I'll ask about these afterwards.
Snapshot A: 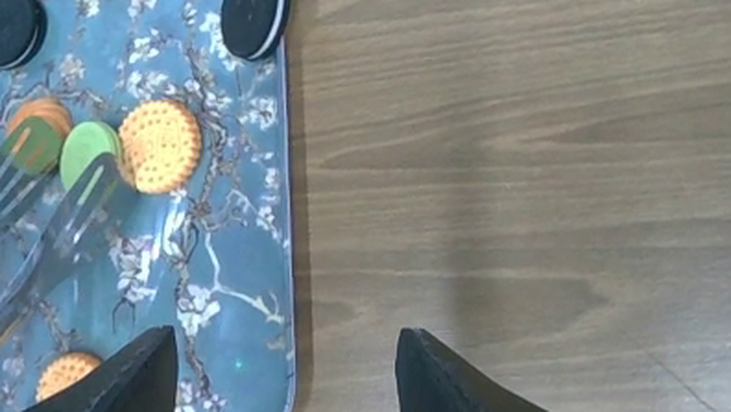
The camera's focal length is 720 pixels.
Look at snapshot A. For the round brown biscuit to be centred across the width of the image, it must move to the right.
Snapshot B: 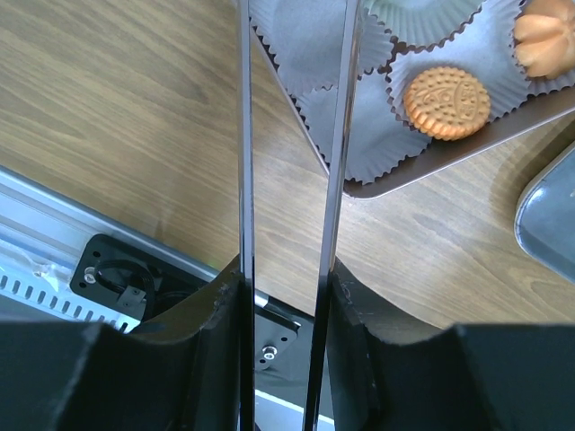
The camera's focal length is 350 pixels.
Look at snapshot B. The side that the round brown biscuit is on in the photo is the right.
